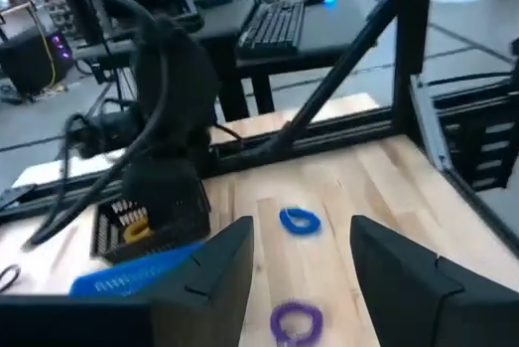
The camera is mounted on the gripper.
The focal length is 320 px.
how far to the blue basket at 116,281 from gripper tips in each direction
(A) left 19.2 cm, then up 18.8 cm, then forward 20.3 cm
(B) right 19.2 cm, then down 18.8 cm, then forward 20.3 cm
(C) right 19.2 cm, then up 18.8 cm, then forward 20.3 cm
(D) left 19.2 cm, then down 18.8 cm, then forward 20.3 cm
D
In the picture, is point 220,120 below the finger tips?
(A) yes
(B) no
B
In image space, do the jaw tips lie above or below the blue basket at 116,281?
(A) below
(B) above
B
